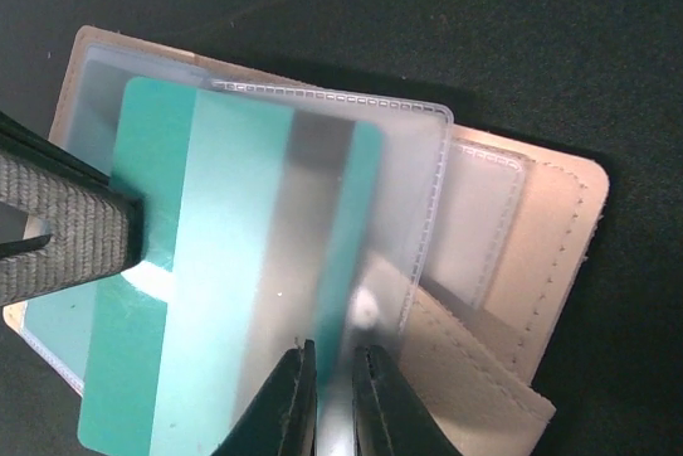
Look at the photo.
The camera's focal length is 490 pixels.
### Horizontally, relative to the tan leather at (541, 265), is the teal credit card at (215, 241) left or right in the picture?
A. left
B. right
A

### Which vertical direction, in this photo, should the gripper move to put distance between itself and the teal credit card at (215, 241)?
A. up
B. down
B

